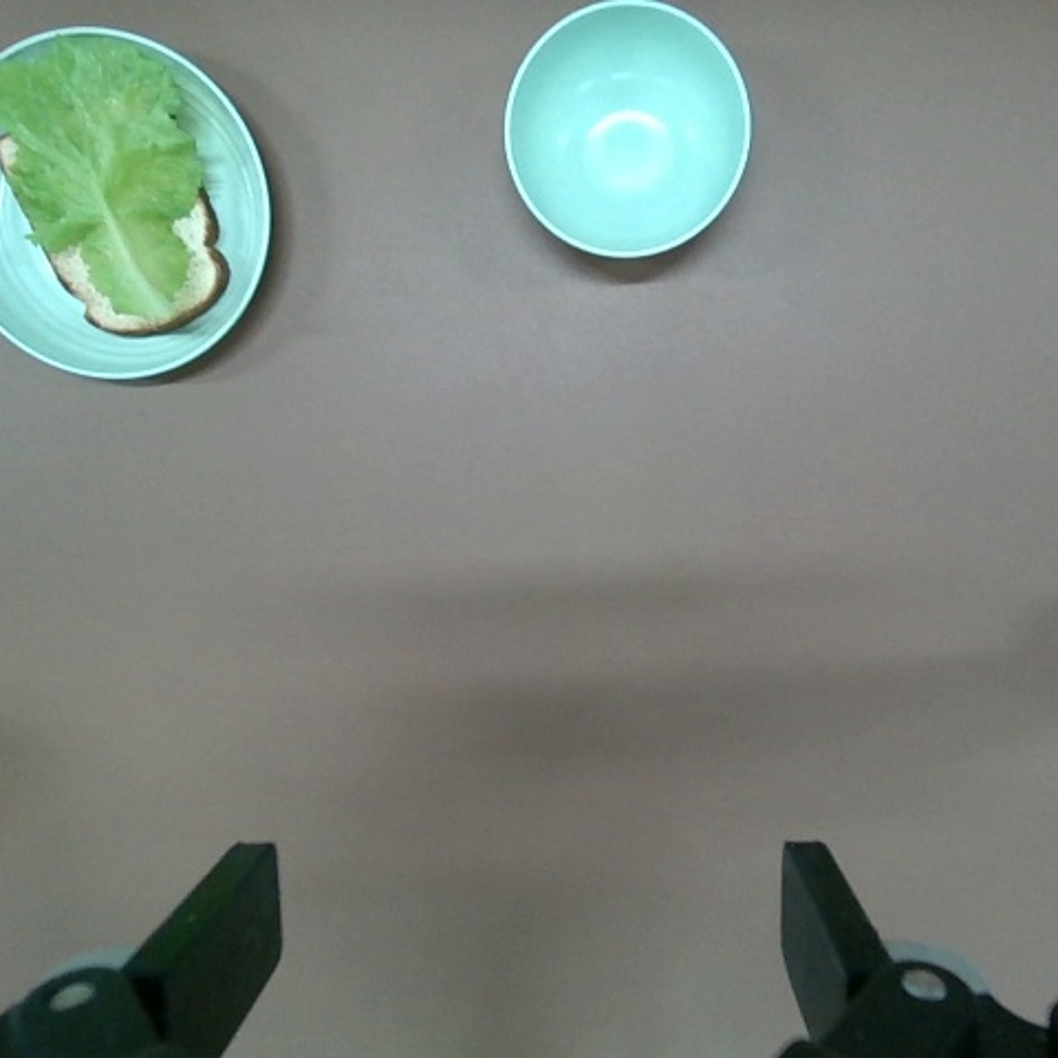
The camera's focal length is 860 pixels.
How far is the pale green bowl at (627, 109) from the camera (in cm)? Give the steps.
True size: about 13.6 cm
Edge pixels: (505, 128), (750, 128)
Size in pixels = 750 - 505 = 245 px
Distance from the camera = focal length * true size / size in pixels = 860 * 13.6 / 245 = 47.7 cm
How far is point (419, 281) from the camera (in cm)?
53.1
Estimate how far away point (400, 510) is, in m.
0.553
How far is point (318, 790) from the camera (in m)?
0.586
